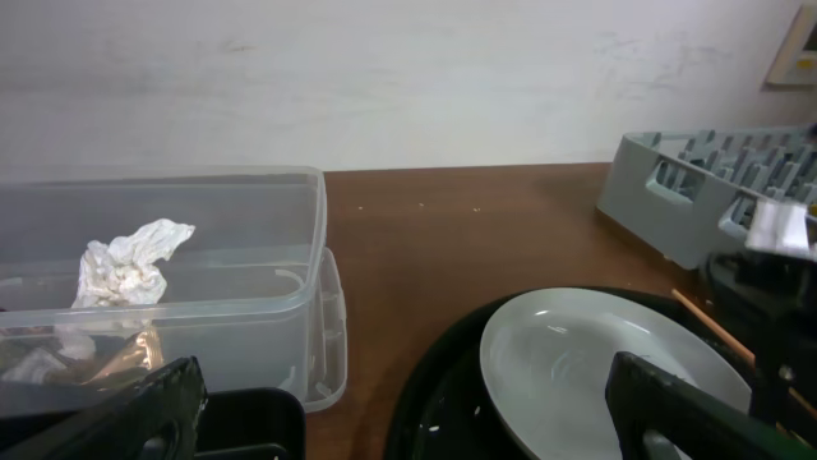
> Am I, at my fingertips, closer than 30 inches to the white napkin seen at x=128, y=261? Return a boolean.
True
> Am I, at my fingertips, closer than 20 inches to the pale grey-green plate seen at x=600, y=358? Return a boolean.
True
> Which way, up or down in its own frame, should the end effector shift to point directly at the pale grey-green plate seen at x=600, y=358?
Down
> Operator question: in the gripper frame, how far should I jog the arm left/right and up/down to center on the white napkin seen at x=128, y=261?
Left by 8.6 inches, down by 3.6 inches
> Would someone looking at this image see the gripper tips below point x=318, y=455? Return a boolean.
False
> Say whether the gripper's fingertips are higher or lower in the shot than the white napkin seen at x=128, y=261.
Lower
